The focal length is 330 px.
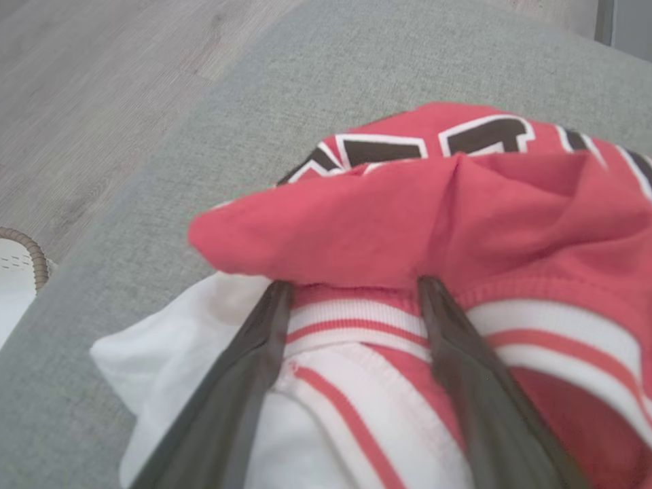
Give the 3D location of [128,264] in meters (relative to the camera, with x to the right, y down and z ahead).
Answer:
(-0.077, 0.008, 0.135)

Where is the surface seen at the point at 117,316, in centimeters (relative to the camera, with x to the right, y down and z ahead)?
(-7.7, 2.7, 12.6)

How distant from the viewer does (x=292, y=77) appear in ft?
0.55

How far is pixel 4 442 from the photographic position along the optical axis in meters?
0.11

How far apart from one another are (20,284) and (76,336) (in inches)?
16.19

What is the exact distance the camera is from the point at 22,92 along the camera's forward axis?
68.3 centimetres

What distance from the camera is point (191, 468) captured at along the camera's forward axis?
55 millimetres

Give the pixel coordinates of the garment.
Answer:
[530, 224]

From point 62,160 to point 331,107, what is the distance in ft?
2.17

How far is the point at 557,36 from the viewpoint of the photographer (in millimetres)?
167

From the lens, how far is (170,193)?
0.487 ft

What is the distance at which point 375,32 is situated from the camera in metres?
0.18

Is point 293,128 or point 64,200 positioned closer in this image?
point 293,128

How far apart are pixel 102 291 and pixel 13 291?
42.2 centimetres

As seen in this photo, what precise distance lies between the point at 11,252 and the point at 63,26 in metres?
0.64

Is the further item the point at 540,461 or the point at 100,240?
the point at 100,240

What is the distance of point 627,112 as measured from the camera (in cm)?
13.9
